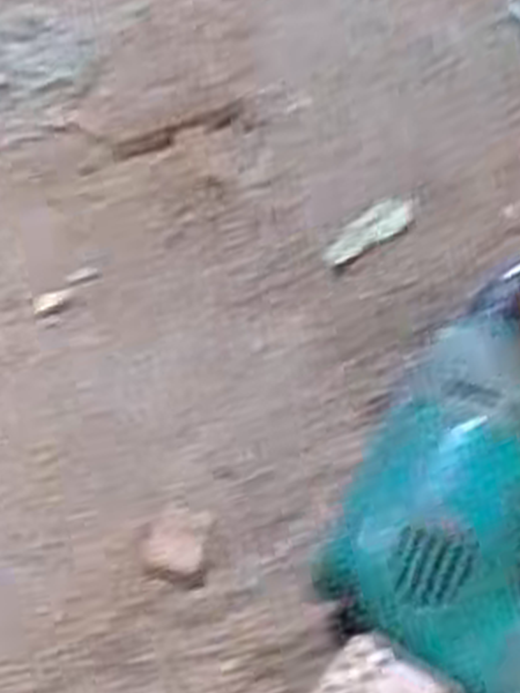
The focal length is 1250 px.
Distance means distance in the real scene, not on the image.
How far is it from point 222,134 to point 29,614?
344mm

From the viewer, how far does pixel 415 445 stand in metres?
0.530

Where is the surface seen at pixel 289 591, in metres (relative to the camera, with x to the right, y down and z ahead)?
(0.013, 0.109, 0.546)

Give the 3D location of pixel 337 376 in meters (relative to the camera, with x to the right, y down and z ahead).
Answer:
(0.040, 0.016, 0.652)

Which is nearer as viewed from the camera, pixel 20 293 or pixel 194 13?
pixel 20 293

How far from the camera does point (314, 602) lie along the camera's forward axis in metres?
0.536

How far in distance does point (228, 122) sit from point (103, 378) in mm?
206

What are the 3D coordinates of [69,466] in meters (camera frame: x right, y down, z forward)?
(-0.097, 0.061, 0.630)

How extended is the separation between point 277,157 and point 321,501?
0.261 m

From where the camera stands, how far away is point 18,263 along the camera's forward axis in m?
0.747

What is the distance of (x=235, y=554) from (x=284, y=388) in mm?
111

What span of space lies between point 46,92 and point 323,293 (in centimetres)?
27.7

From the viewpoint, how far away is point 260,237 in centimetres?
72.4

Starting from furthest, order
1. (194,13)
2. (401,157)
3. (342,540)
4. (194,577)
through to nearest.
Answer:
(194,13), (401,157), (194,577), (342,540)

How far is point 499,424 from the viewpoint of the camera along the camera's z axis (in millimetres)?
538

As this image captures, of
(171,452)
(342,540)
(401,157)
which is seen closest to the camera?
(342,540)

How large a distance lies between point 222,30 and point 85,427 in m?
0.391

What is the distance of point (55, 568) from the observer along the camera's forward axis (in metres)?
0.572

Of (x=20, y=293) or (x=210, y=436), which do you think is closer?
(x=210, y=436)

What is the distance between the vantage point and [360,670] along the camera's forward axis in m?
0.489

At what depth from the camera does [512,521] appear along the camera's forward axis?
52.6cm

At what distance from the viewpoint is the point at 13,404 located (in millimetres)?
666
